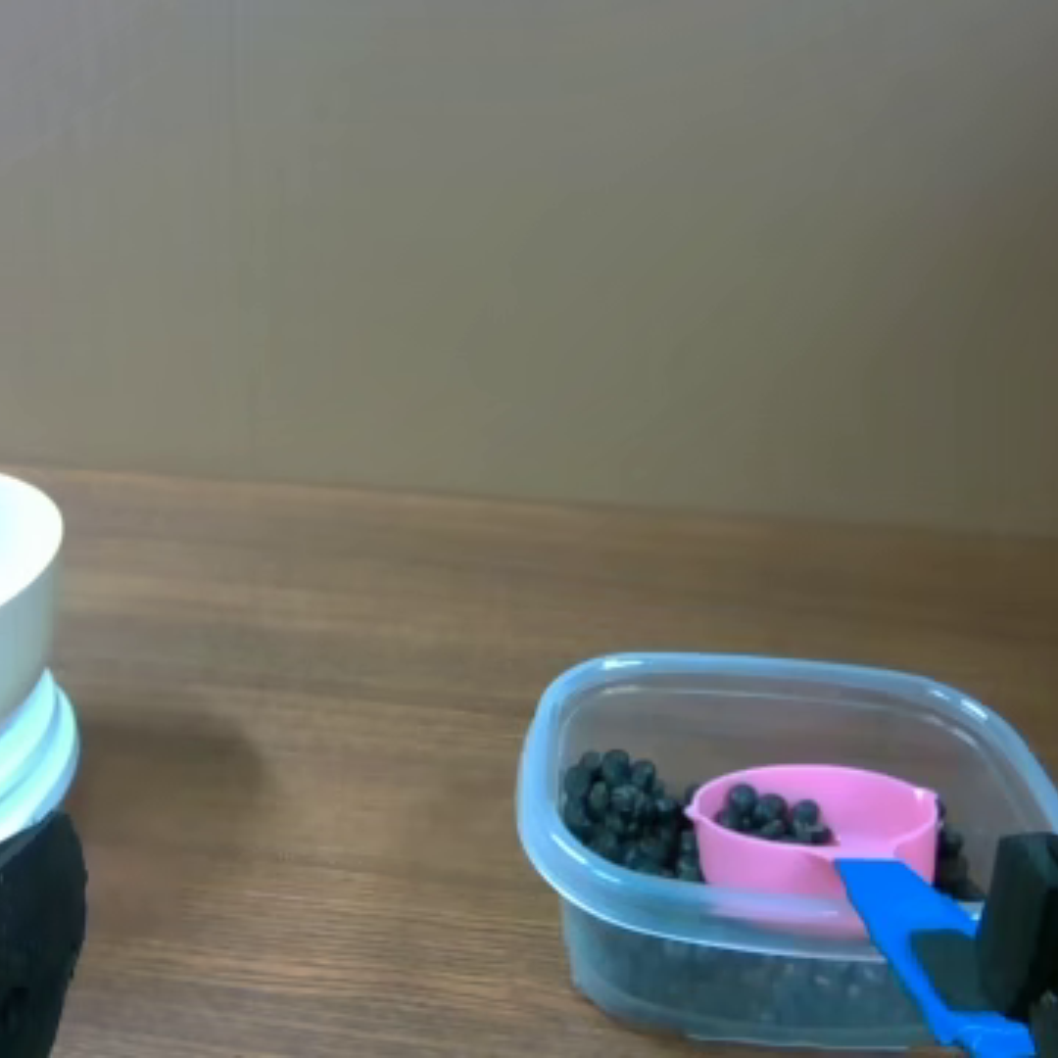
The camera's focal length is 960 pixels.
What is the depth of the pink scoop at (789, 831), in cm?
29.1
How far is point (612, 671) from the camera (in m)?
0.331
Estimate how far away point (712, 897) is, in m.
0.242
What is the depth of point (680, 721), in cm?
34.1
